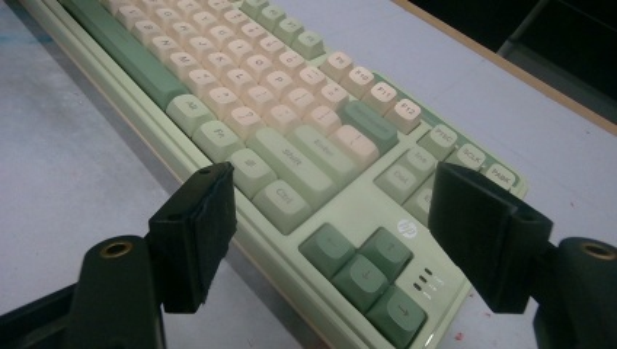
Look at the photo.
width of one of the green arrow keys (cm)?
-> 1.8 centimetres
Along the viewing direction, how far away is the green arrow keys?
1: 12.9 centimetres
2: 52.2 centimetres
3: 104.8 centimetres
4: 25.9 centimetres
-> 1
